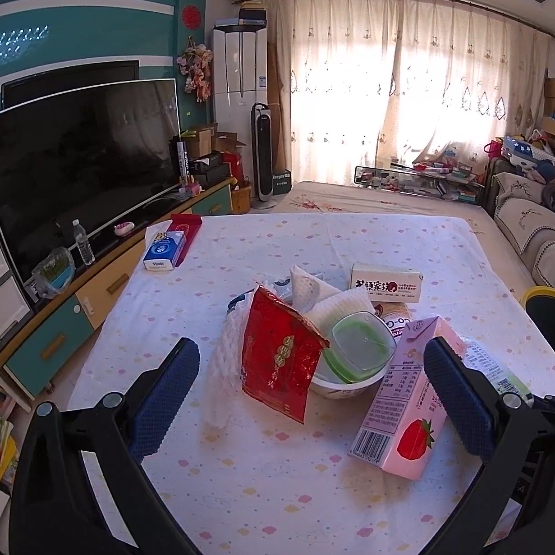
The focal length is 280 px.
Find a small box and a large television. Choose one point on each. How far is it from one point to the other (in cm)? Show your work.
Small box: pixel (387, 283), depth ≈ 26.5 cm
Large television: pixel (86, 155), depth ≈ 107.3 cm
Gap across the image ≈ 144.7 cm
Depth gap = 107.3 - 26.5 = 80.8 cm
Distance = sqrt(gap across the image^2 + depth gap^2) = sqrt(144.7^2 + 80.8^2) = 165.7 cm
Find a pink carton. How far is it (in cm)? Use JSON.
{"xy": [401, 425], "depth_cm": 15.1}
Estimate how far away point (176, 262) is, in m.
0.416
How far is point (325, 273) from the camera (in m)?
0.402
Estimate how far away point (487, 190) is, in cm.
213.7
